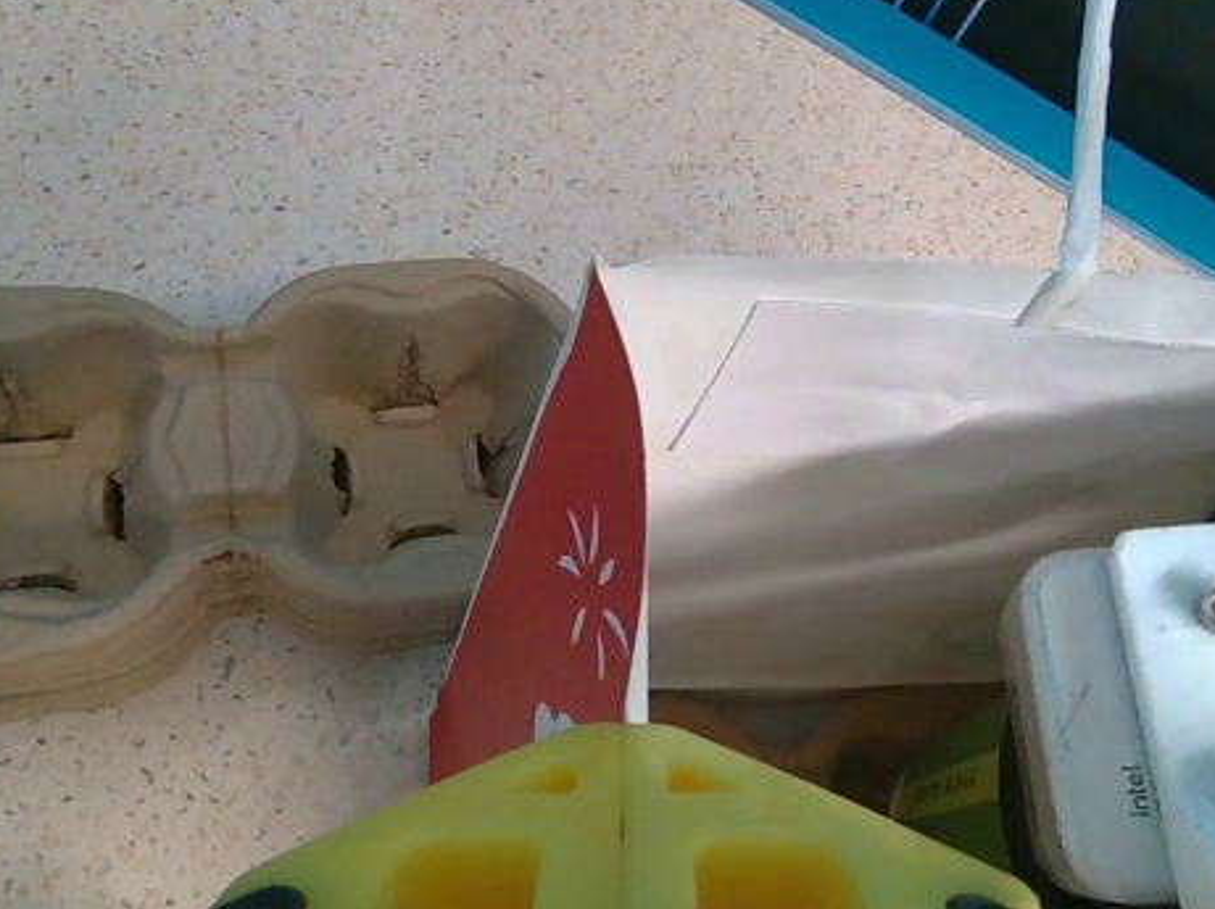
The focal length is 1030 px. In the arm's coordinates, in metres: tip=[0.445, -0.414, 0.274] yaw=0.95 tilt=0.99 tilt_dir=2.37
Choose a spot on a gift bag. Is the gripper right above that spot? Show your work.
Gift bag: at (799, 472)
Where the gripper would land: (439, 906)
Offset right in the picture ~ 0.042 m
Offset up in the picture ~ 0.060 m
Picture right, in the arm's axes = (cos(yaw), sin(yaw)) = (cos(0.95), sin(0.95)) = (0.582, 0.813)
Picture up, in the arm's axes = (-sin(yaw), cos(yaw)) = (-0.813, 0.582)
Move = offset right * picture right + offset up * picture up = 0.042 * (0.582, 0.813) + 0.060 * (-0.813, 0.582) = (-0.024, 0.069) m
Target = tip + move = (0.445, -0.414) + (-0.024, 0.069) = (0.421, -0.345) m
Length of the move = sqrt((-0.024)**2 + 0.069**2) = 0.073 m
Lined up (within 0.02 m)? 0.073 >= 0.02, so no
